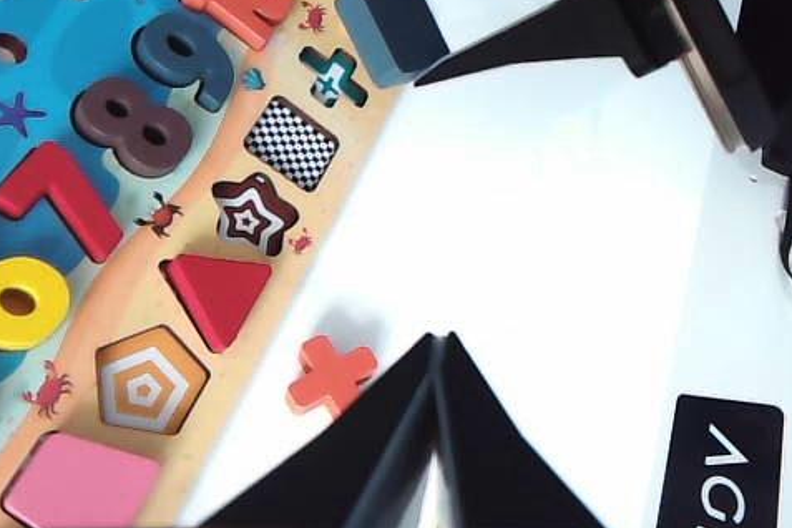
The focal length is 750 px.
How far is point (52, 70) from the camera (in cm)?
24.6
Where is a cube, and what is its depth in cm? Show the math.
Pixel: (394, 29)
Edges: (356, 45), (429, 9)
Span in the image = sqrt((429 - 356)^2 + (45 - 9)^2) = 81 px
Actual span ≈ 2.5 cm
Distance from the camera = focal length * actual span / span in the image = 750 * 2.5 / 81 = 23.1 cm
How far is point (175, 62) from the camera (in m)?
0.27
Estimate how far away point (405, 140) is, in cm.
32.3
